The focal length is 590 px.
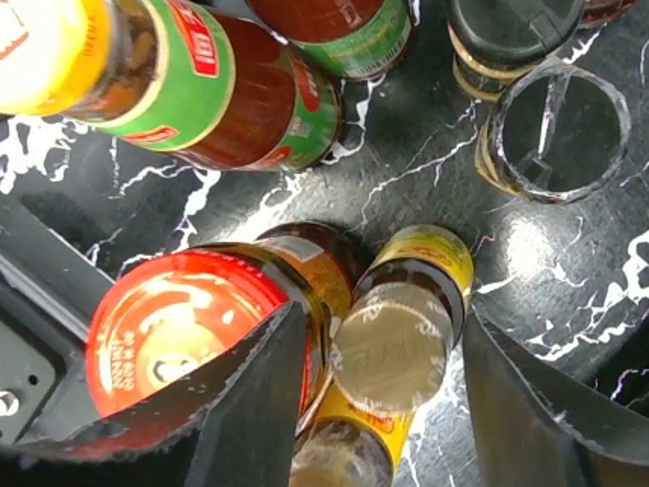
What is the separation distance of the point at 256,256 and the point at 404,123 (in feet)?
0.432

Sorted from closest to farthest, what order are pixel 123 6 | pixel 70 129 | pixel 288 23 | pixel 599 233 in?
pixel 123 6, pixel 288 23, pixel 599 233, pixel 70 129

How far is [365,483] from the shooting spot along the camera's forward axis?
17.4 centimetres

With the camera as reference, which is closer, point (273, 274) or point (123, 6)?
point (123, 6)

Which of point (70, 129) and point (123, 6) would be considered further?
point (70, 129)

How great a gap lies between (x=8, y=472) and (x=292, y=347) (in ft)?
0.306

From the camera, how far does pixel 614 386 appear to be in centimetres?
27.0

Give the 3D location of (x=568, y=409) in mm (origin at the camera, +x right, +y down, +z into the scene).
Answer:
(34, 23, 79)

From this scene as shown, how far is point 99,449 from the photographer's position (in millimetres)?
67

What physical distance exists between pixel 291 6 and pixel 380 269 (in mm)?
80

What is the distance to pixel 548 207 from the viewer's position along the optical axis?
0.269 meters

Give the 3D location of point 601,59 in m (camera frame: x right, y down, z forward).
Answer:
(0.125, -0.083, 0.257)

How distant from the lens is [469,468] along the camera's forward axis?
0.292 m

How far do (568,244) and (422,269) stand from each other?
0.129 meters

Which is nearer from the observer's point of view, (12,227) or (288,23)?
(288,23)

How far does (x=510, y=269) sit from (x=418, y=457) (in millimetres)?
107

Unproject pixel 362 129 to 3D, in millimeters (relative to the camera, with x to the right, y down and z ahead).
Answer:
(19, -55, 286)

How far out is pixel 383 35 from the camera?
8.80 inches

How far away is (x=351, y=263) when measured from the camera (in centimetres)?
26.1

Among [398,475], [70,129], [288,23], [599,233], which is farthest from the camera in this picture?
[70,129]

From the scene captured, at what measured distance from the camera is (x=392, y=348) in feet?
0.458

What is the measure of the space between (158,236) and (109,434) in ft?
0.822

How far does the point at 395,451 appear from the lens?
0.665ft
